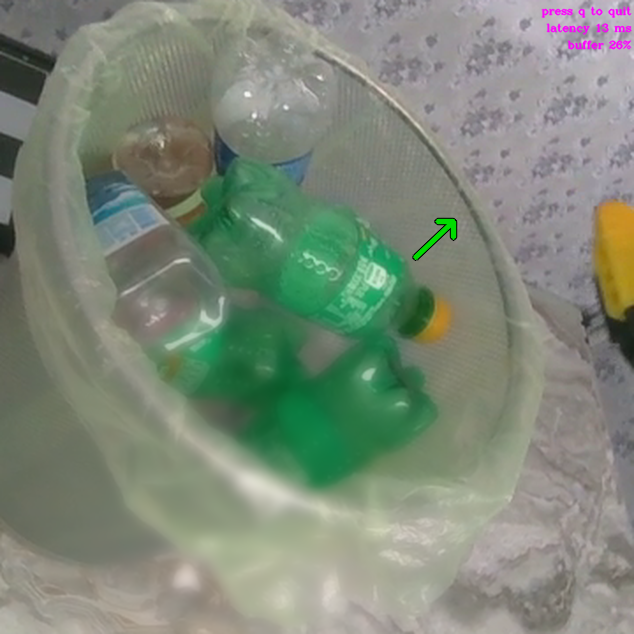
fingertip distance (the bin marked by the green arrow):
13.5 inches
